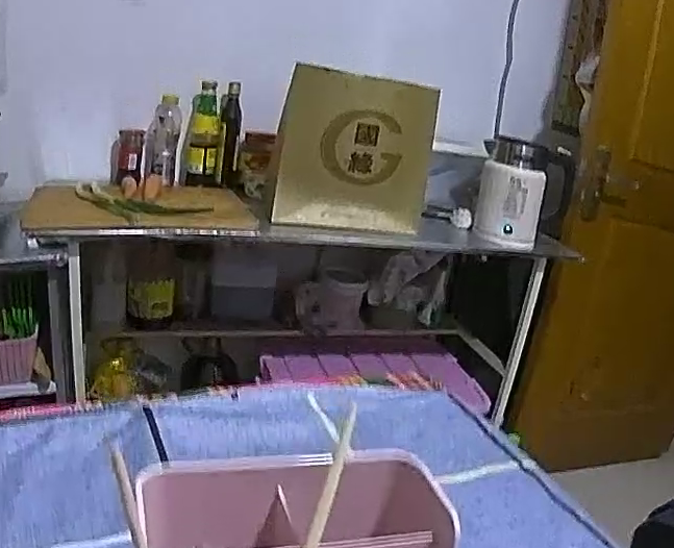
Q: Depth reading at the spot at pixel (460, 0)? I need it in meters. A rough figure will do. Leave out the unit.
A: 1.6
Q: Depth reading at the spot at pixel (284, 132)? I need it in meters. A rough figure will do. Leave out the unit.
A: 1.2
Q: Depth reading at the spot at pixel (163, 176)? I need it in meters. A rough figure will do. Leave out the unit.
A: 1.5
Q: Depth reading at the spot at pixel (265, 86)? I need it in meters. A rough figure will do. Leave out the unit.
A: 1.6
Q: Depth reading at the spot at pixel (201, 74)? I need it in meters. A rough figure will do. Leave out the unit.
A: 1.5
Q: Depth reading at the spot at pixel (480, 301)? I need it in meters. A rough figure will do. Leave out the unit.
A: 1.8
